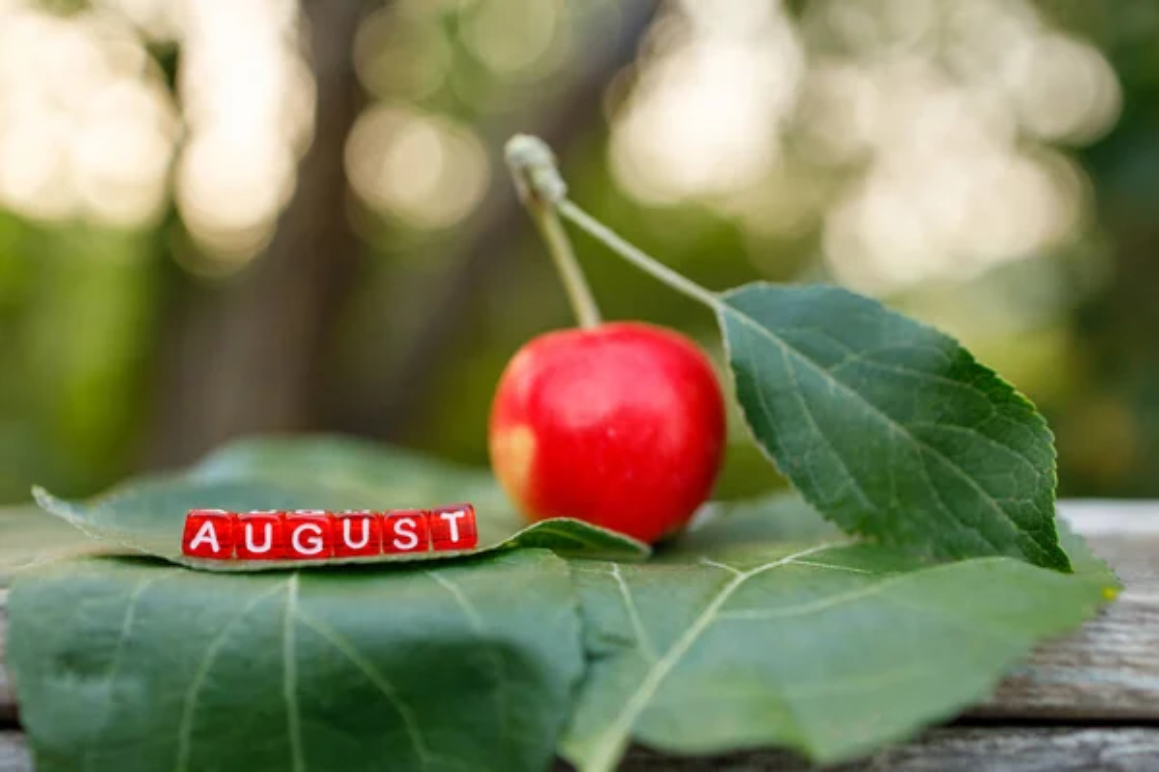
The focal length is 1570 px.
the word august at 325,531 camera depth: 0.194 metres.
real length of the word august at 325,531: 0.036 metres.
